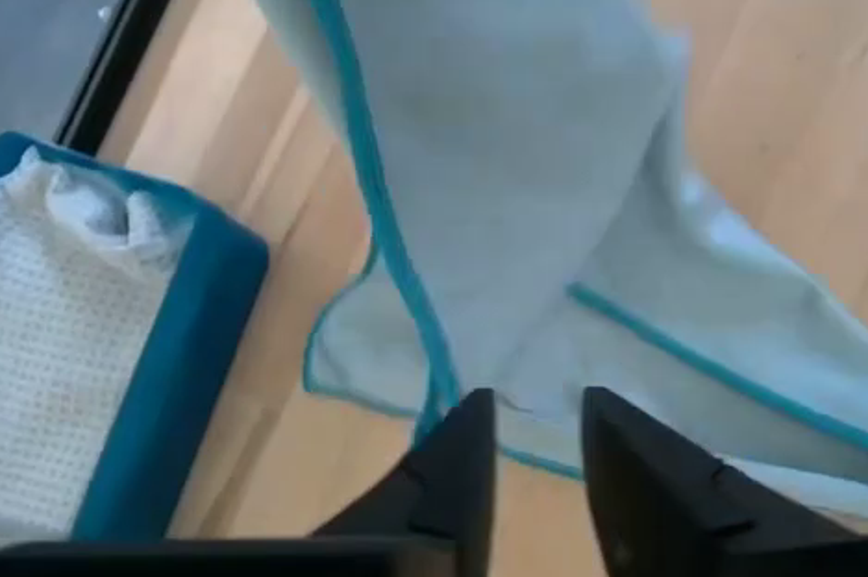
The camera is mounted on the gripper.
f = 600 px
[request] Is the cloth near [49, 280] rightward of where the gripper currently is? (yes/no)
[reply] No
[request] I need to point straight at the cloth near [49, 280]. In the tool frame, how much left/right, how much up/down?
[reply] Left 24.8cm and down 3.7cm
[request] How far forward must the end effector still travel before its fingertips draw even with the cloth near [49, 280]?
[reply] 21.6cm
